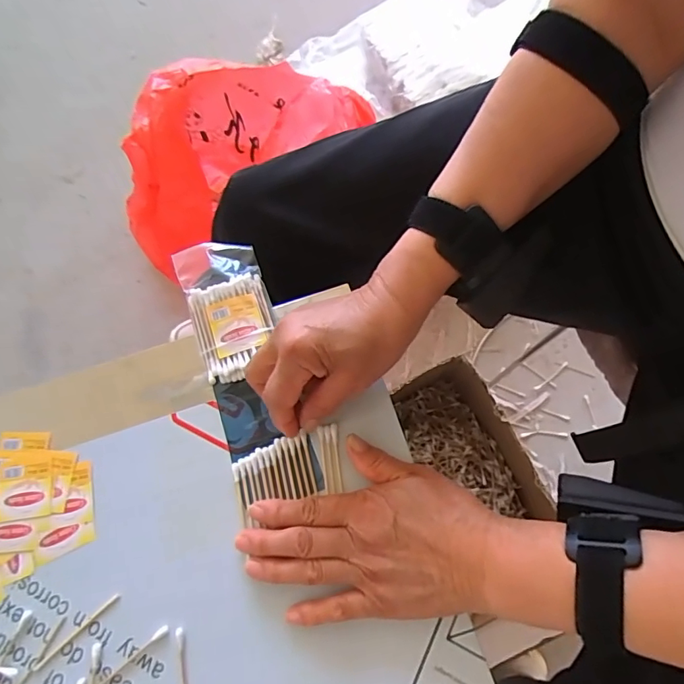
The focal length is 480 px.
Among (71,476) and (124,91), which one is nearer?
(71,476)

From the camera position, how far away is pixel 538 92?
258mm

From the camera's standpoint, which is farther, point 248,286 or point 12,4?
point 12,4

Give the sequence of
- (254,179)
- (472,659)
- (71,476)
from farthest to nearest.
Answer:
(254,179) > (71,476) > (472,659)

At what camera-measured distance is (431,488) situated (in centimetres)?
31.1

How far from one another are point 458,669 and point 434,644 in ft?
0.066

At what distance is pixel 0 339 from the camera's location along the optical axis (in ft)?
3.035

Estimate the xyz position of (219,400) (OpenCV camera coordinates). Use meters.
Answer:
(-0.094, 0.045, 0.371)

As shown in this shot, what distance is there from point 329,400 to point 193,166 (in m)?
0.702

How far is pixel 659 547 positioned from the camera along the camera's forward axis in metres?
0.243

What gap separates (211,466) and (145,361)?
0.099 meters

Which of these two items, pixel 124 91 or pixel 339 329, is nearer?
pixel 339 329

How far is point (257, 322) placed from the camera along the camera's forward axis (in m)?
0.375

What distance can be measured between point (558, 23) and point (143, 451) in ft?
1.234

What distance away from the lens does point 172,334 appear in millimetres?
833

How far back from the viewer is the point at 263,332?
37.2cm

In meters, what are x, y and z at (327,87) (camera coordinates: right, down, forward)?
(-0.022, -0.371, 0.708)

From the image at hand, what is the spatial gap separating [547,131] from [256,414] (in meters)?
0.265

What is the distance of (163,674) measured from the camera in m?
0.317

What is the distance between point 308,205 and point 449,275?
0.136 meters

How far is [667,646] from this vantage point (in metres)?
0.233

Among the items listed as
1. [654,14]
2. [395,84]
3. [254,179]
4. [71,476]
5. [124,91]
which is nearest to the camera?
[654,14]

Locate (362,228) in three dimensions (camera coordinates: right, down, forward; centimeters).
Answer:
(1.6, -8.8, 37.8)
